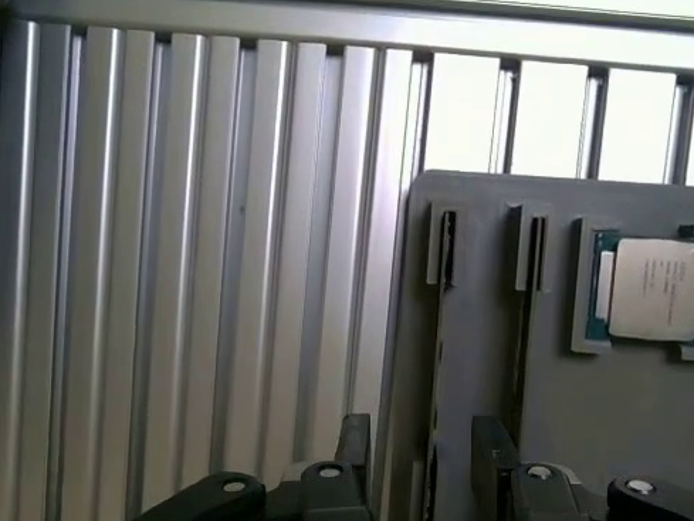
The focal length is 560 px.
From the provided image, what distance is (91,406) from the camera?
10.60 inches

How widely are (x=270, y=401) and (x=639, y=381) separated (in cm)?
16.8

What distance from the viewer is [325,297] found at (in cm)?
25.8

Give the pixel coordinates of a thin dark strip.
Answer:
(444, 244)

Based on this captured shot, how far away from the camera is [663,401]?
237mm

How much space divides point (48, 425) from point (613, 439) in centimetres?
26.5

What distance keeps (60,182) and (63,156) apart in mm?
12

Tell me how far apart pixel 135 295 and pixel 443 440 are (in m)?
0.158

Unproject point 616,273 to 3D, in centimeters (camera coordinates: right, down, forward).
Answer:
(11.3, 0.5, 22.7)

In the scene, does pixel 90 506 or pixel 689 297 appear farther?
pixel 90 506

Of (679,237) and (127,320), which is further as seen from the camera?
(127,320)

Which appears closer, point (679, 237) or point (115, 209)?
point (679, 237)

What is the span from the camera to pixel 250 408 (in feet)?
0.859

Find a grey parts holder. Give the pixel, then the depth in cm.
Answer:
(636, 422), 23.8 cm

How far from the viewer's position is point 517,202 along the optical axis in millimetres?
243

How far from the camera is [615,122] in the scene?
0.807 feet

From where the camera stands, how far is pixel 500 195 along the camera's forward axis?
244 mm

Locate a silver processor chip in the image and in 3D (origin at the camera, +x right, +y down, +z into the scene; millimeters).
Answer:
(656, 291), at (129, 13, 225)

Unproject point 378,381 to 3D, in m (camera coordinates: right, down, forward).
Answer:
(0.015, 0.056, 0.255)

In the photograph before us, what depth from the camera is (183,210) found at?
0.868 feet
